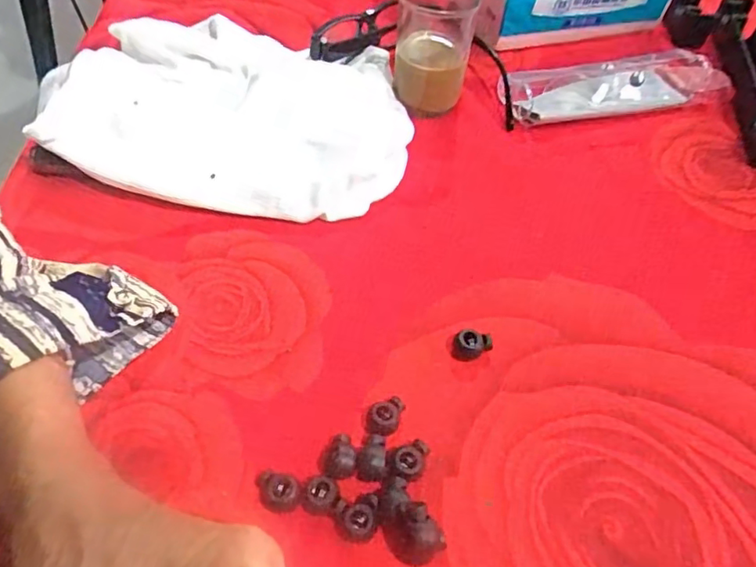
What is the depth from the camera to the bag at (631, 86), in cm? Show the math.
Edge pixels: (512, 104), (725, 74)
Actual size parallel to the image plane ≈ 16.0 cm
Size in pixels = √((725 - 512)² + (104 - 74)²) = 215 px
Focal length ≈ 570 px
Depth = focal length · actual size / size in pixels = 570 · 16.0 / 215 = 42.4 cm
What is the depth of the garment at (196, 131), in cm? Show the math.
Edge pixels: (41, 83), (407, 160)
Actual size parallel to the image plane ≈ 24.8 cm
Size in pixels = √((407 - 41)² + (160 - 83)²) = 374 px
Depth = focal length · actual size / size in pixels = 570 · 24.8 / 374 = 37.8 cm
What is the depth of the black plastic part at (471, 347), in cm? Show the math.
Edge pixels: (451, 345), (493, 345)
Actual size parallel to the image plane ≈ 2.1 cm
Size in pixels = 493 - 451 = 42 px
Depth = focal length · actual size / size in pixels = 570 · 2.1 / 42 = 28.5 cm
